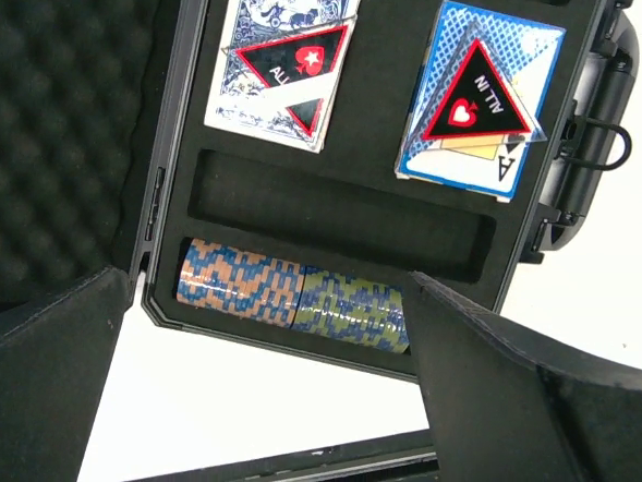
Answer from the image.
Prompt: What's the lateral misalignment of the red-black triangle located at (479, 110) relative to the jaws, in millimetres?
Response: Right by 106 mm.

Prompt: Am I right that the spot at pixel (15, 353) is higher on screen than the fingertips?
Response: No.

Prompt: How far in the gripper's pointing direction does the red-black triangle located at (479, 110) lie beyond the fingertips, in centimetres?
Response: About 12 cm.

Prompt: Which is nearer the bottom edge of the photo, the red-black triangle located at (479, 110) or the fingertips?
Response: The fingertips.

